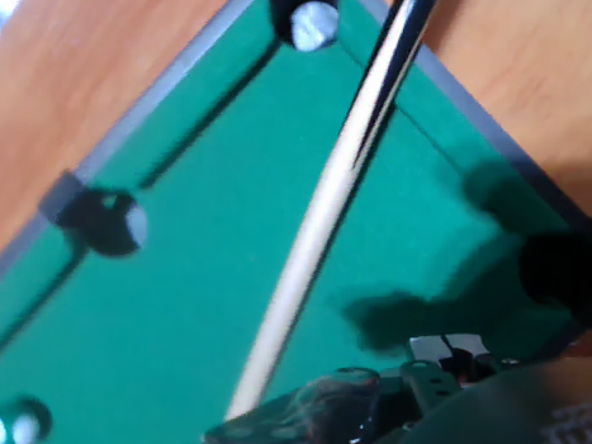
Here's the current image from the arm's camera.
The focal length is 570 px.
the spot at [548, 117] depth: 32.8 cm
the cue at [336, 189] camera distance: 27.0 cm
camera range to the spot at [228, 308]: 30.6 cm
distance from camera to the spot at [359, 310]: 29.8 cm
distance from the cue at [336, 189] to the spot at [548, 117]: 15.0 cm
